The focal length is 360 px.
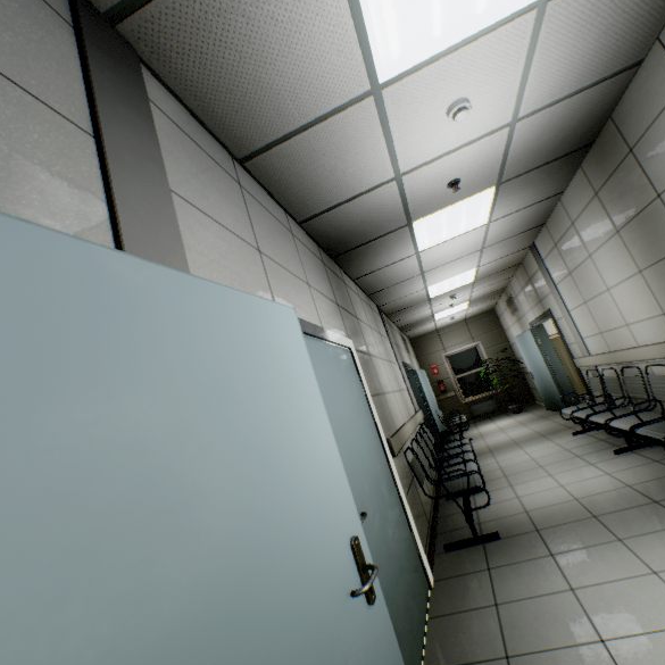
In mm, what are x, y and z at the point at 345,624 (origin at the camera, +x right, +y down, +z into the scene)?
(41, 903, 1152)

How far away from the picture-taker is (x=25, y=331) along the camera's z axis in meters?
0.65

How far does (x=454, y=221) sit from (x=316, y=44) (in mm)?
3000

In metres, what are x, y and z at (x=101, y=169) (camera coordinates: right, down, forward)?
(-0.73, -0.51, 1.16)

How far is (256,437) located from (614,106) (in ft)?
13.4

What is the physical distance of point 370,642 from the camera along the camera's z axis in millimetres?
1239

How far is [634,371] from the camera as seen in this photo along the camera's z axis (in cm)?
463

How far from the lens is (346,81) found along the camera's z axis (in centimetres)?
206

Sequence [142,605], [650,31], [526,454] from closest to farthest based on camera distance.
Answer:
[142,605]
[650,31]
[526,454]

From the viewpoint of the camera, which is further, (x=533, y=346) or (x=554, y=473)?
(x=533, y=346)

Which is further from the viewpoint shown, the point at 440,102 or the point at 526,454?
the point at 526,454

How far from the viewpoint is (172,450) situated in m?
0.82

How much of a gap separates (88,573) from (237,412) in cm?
50

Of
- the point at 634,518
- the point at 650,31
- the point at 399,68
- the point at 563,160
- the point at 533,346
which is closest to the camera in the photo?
the point at 399,68

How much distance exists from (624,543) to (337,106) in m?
3.68

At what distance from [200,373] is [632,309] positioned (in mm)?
4981

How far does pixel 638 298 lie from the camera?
12.9 ft

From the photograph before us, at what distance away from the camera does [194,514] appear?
32.1 inches

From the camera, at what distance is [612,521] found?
3.03m

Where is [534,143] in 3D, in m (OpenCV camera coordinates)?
(1.88, -1.76, 3.27)

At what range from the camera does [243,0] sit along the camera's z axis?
1.54 metres

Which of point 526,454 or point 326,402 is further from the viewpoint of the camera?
point 526,454

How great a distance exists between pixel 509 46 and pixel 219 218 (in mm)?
2063
